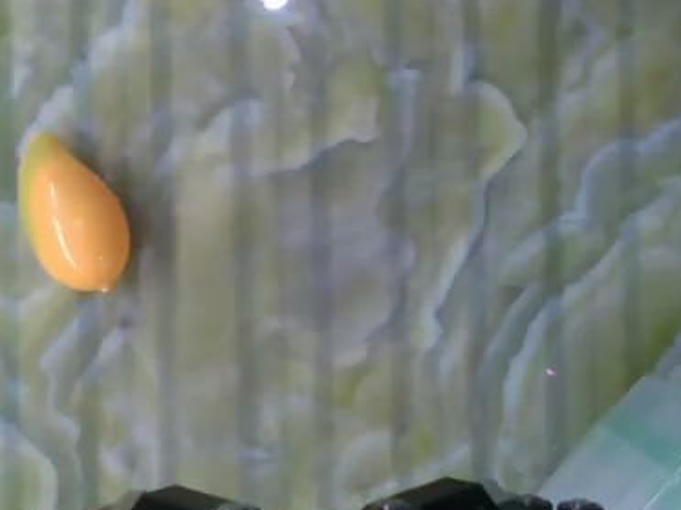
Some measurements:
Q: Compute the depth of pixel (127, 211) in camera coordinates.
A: approximately 42.1 centimetres
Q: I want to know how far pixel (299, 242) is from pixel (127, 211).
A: approximately 8.9 centimetres
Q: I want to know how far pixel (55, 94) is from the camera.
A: approximately 42.0 centimetres
